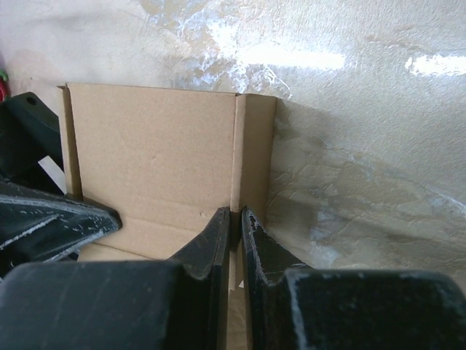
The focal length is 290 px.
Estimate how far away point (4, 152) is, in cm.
20.3
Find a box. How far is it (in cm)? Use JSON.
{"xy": [164, 156], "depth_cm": 15.1}
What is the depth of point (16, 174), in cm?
20.6
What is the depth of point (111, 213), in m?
0.17
